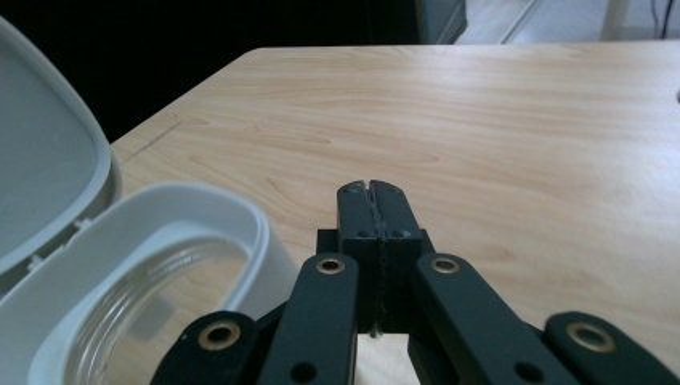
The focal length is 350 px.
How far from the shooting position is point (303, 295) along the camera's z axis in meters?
0.063

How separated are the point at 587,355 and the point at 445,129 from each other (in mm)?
237

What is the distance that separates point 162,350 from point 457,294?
0.196 metres

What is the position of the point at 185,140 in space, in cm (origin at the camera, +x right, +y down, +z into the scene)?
(-17.2, -5.8, 38.9)

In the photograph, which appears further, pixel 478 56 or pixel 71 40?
pixel 71 40

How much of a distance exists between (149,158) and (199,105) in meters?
0.106

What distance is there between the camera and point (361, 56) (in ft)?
1.363

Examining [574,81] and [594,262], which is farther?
[574,81]

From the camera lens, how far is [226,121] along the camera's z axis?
1.295 ft

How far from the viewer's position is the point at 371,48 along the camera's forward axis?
1.399 ft

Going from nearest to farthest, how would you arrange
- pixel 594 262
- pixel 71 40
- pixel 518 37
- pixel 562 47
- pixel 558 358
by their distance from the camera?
pixel 558 358, pixel 594 262, pixel 562 47, pixel 71 40, pixel 518 37

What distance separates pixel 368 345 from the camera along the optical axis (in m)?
0.167

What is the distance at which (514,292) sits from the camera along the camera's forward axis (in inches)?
6.54

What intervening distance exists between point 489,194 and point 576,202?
0.045 metres

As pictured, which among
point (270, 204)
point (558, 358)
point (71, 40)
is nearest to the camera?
point (558, 358)

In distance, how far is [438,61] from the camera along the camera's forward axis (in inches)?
13.99

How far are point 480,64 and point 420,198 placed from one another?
17.8 centimetres

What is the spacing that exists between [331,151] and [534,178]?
15.2 cm

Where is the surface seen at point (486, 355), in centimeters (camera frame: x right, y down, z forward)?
(2.1, 2.3, 5.0)

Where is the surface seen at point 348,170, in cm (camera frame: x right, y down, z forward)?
(0.7, -1.6, 26.8)

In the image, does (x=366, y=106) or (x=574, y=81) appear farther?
(x=366, y=106)

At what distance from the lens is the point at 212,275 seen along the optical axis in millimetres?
230

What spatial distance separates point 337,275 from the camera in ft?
0.230
